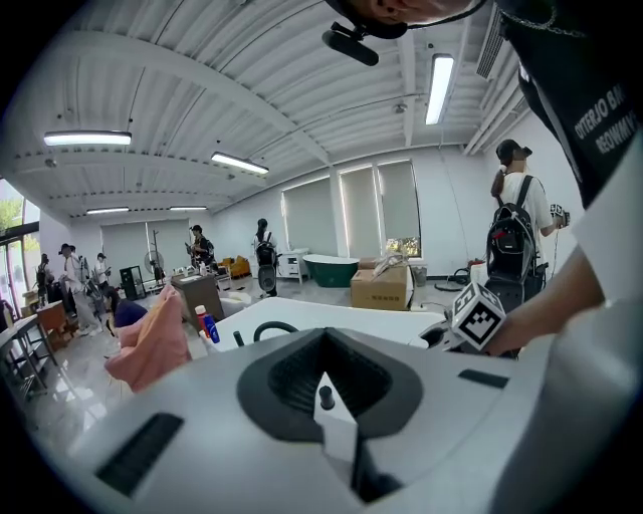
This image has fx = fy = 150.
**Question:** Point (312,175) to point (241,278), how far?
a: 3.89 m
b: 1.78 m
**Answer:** a

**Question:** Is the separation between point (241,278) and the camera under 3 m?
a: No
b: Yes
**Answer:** a

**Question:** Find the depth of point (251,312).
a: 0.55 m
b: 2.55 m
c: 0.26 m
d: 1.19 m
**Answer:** d

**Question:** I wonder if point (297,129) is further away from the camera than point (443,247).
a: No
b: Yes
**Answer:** a

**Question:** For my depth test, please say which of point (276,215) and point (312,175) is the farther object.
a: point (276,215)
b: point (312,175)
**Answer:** a

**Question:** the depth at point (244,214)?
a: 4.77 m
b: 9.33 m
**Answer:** a

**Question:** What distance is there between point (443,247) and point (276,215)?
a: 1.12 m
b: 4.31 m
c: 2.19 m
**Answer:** b

